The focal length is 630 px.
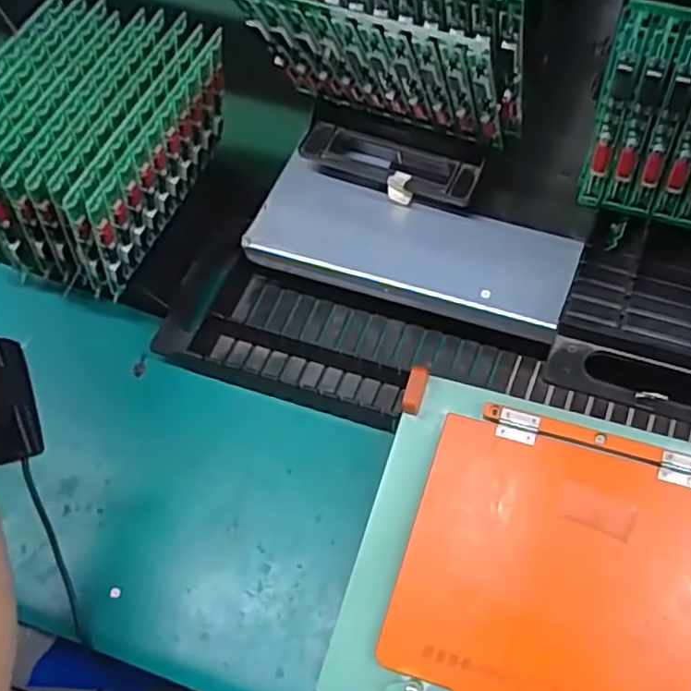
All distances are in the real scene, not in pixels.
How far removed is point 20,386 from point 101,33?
0.254m

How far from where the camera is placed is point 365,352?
494 mm

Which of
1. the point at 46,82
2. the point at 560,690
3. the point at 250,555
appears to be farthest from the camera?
the point at 46,82

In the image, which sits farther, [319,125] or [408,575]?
[319,125]

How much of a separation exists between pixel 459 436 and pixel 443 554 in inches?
3.02

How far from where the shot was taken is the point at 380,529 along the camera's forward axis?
1.290 feet

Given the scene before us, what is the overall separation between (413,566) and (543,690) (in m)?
0.108

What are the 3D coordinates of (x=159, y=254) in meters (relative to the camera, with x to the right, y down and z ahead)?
(-0.138, -0.063, 0.540)

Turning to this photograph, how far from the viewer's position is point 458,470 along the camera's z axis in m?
0.390

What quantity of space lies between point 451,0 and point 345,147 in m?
0.135

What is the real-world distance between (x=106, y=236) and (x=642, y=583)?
39.7 centimetres

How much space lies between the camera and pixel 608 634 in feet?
1.095

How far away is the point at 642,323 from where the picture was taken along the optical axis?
0.420m

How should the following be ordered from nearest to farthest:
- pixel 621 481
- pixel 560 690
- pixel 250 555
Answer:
pixel 560 690
pixel 621 481
pixel 250 555

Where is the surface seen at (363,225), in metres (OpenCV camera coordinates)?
(0.018, -0.084, 0.502)

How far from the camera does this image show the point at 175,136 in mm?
483

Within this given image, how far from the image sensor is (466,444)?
395 mm

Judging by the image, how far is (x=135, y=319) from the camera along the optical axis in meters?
0.552

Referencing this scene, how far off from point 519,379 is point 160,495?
0.277 meters

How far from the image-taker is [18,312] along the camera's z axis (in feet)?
1.792

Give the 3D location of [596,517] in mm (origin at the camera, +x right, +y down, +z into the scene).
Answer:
(155, 106, 359)

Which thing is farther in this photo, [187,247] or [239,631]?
[187,247]

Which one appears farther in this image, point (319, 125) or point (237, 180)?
point (237, 180)
